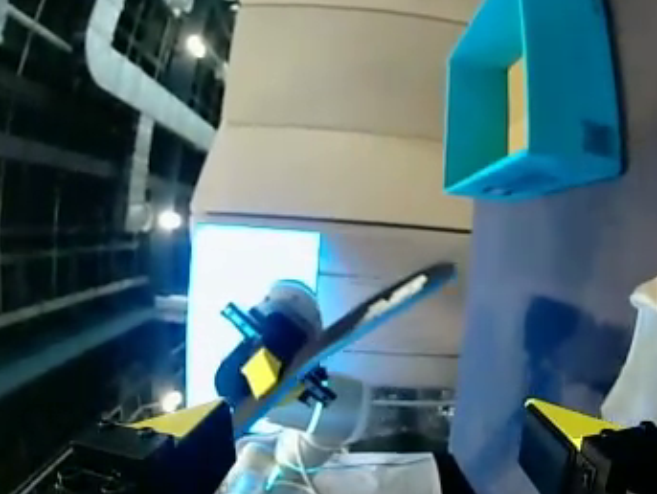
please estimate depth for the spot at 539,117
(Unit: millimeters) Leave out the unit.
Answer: 391
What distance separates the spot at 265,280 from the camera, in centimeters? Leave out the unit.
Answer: 195.5
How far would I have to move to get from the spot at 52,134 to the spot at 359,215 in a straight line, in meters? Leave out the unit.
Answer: 4.051
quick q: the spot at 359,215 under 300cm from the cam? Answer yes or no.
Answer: Yes
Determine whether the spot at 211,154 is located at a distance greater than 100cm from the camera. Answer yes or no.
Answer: Yes
